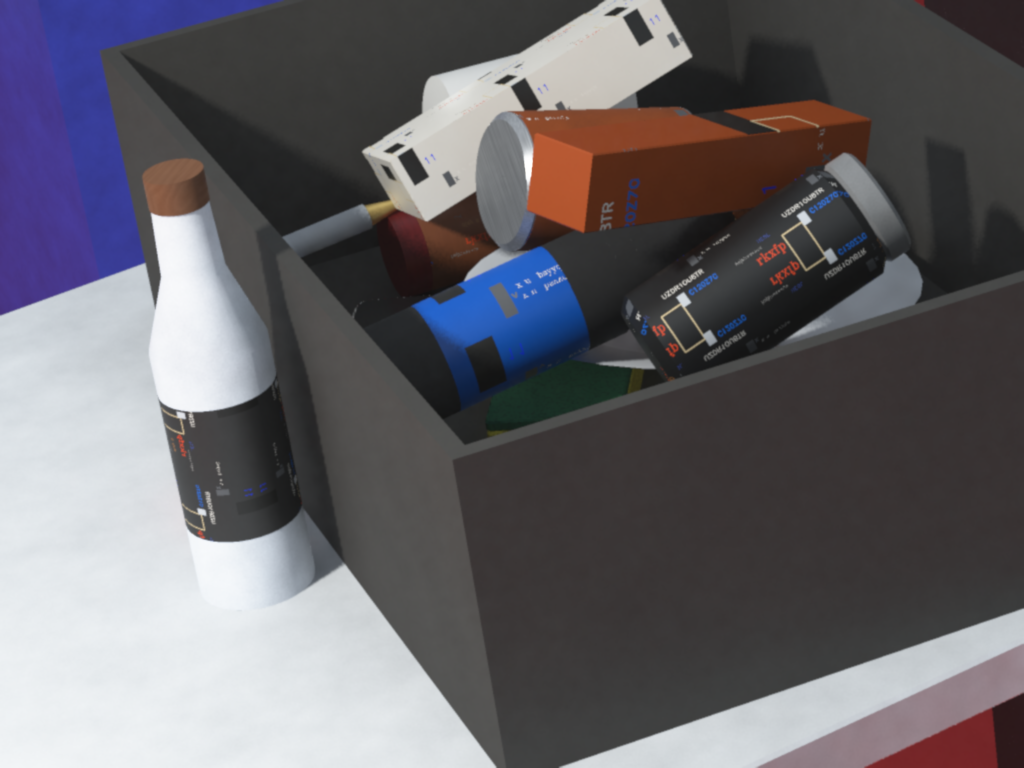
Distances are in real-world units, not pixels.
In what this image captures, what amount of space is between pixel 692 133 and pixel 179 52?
1.329ft

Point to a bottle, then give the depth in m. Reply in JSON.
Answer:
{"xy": [222, 408], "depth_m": 1.672}

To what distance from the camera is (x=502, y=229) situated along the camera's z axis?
179.9 centimetres

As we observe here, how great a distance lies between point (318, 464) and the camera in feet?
5.713

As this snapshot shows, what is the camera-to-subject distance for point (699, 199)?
1.715m

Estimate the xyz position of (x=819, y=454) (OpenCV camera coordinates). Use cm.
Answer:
(13.9, 3.2, 154.2)

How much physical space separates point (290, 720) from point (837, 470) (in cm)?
29.2

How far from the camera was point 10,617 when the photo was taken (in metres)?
1.753

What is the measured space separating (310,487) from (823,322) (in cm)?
29.7

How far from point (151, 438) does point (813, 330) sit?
0.377 metres

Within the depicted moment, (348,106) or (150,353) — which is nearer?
(150,353)

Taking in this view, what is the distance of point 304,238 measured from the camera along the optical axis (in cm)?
197.5

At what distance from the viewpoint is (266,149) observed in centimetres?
203.7

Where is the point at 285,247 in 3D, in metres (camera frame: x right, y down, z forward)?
(-0.113, -0.068, 1.698)

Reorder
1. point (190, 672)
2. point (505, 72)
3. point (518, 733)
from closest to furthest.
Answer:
point (518, 733), point (190, 672), point (505, 72)

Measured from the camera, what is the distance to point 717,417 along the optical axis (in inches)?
59.61

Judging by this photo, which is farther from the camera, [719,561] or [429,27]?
[429,27]

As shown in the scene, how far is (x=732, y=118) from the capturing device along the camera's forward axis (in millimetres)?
1754
